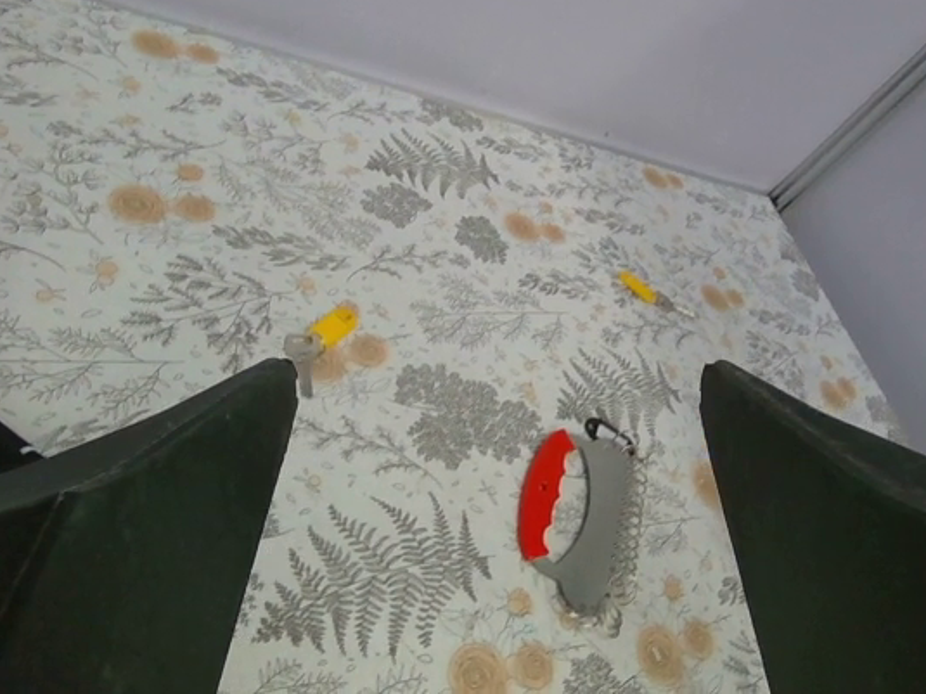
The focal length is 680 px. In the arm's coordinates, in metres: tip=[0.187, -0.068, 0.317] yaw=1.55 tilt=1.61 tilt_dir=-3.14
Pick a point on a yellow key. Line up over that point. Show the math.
Yellow key: at (336, 326)
Going straight down, the gripper lands at: (240, 674)
Error right in the picture: about 0.009 m
Error up in the picture: about 0.238 m
Picture right, in the arm's axes = (cos(yaw), sin(yaw)) = (cos(1.55), sin(1.55)) = (0.021, 1.000)
Picture up, in the arm's axes = (-sin(yaw), cos(yaw)) = (-1.000, 0.021)
Move = error right * picture right + error up * picture up = 0.009 * (0.021, 1.000) + 0.238 * (-1.000, 0.021) = (-0.238, 0.014) m
Goal = tip + move = (0.187, -0.068) + (-0.238, 0.014) = (-0.051, -0.054) m
Distance to move = sqrt((-0.238)^2 + 0.014^2) = 0.238 m
Already lined up (within 0.02 m)? 0.238 >= 0.02, so no
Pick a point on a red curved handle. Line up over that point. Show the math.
Red curved handle: at (547, 468)
Going straight down, the gripper lands at: (240, 674)
Error right in the picture: about 0.192 m
Error up in the picture: about 0.165 m
Picture right, in the arm's axes = (cos(yaw), sin(yaw)) = (cos(1.55), sin(1.55)) = (0.021, 1.000)
Picture up, in the arm's axes = (-sin(yaw), cos(yaw)) = (-1.000, 0.021)
Move = error right * picture right + error up * picture up = 0.192 * (0.021, 1.000) + 0.165 * (-1.000, 0.021) = (-0.161, 0.195) m
Goal = tip + move = (0.187, -0.068) + (-0.161, 0.195) = (0.026, 0.127) m
Distance to move = sqrt((-0.161)^2 + 0.195^2) = 0.253 m
Already lined up (within 0.02 m)? 0.253 >= 0.02, so no
